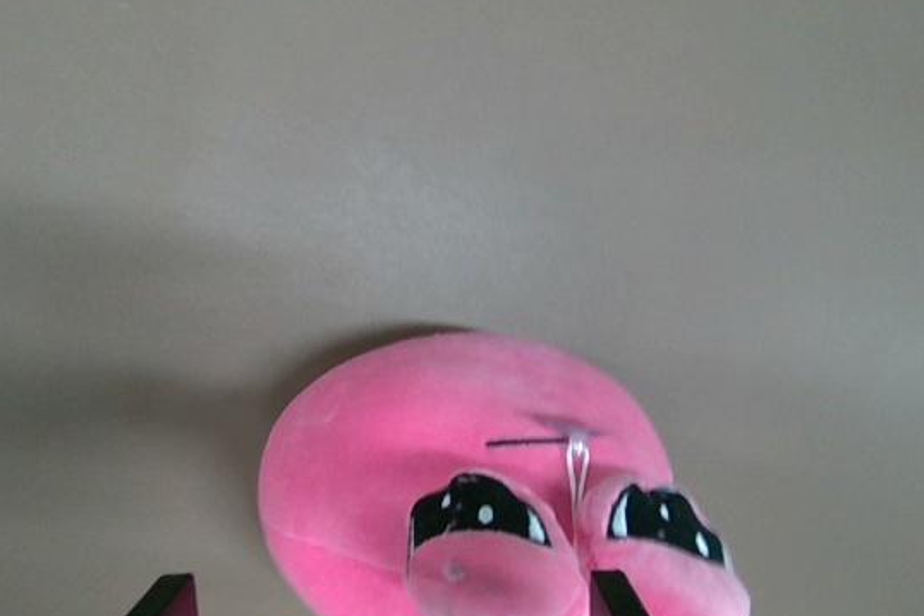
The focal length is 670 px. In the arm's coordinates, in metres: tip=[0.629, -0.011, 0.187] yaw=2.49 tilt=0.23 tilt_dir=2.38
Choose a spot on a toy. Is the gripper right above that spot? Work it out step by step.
Toy: pixel (452, 495)
Going straight down, the gripper lands at: (356, 478)
Gap right in the picture: about 0.025 m
Gap up in the picture: about 0.007 m (as if seen from straight overhead; perspective puts the point's pixel below the landing spot)
Picture right, in the arm's axes = (cos(yaw), sin(yaw)) = (cos(2.49), sin(2.49)) = (-0.795, 0.606)
Picture up, in the arm's axes = (-sin(yaw), cos(yaw)) = (-0.606, -0.795)
Move = gap right * picture right + gap up * picture up = 0.025 * (-0.795, 0.606) + 0.007 * (-0.606, -0.795) = (-0.024, 0.010) m
Target = tip + move = (0.629, -0.011) + (-0.024, 0.010) = (0.605, -0.001) m
Length of the move = sqrt((-0.024)^2 + 0.010^2) = 0.026 m
Lined up (within 0.02 m)? 0.026 >= 0.02, so no
